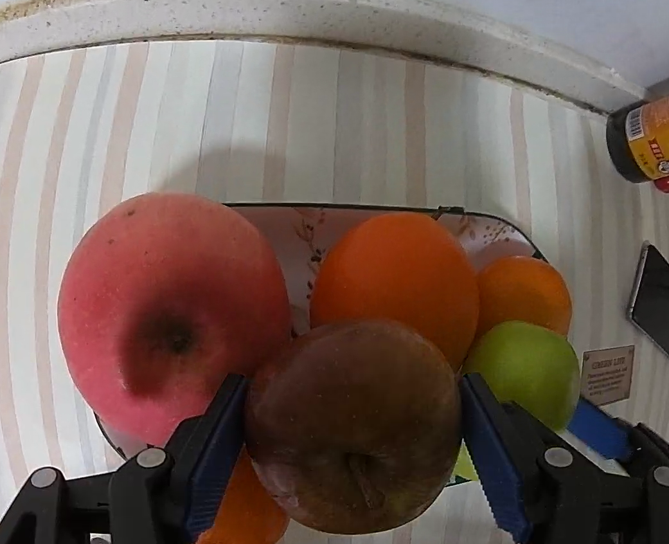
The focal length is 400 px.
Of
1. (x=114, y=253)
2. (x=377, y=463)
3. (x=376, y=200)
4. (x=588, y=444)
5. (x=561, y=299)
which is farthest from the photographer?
(x=376, y=200)

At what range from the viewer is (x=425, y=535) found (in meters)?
0.23

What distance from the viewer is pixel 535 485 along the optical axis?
0.213 ft

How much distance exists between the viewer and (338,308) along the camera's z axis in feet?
0.50

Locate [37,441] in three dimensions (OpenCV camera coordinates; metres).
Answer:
(-0.190, 0.106, 0.179)

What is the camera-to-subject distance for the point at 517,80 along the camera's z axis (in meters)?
0.25

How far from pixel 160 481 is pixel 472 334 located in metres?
0.13

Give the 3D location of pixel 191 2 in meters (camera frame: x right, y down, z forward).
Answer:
(-0.082, -0.152, 0.173)

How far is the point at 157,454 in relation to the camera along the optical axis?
7.3 cm

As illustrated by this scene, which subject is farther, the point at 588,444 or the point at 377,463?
the point at 588,444

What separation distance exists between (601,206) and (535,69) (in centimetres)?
12.3

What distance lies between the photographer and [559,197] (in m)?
0.25

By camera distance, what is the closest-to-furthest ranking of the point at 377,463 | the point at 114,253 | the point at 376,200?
the point at 377,463
the point at 114,253
the point at 376,200

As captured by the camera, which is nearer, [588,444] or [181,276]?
[181,276]

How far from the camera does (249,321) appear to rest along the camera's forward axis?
0.419 feet

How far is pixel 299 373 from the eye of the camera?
0.10 metres

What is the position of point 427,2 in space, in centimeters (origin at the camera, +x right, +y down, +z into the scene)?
(5.3, -16.1, 18.9)

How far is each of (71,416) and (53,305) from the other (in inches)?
2.65

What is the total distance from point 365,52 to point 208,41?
0.333 ft

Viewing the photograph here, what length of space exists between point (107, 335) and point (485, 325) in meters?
0.17

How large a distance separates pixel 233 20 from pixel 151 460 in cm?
22.9

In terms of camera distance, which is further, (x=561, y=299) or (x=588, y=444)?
(x=561, y=299)

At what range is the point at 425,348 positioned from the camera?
0.337 ft
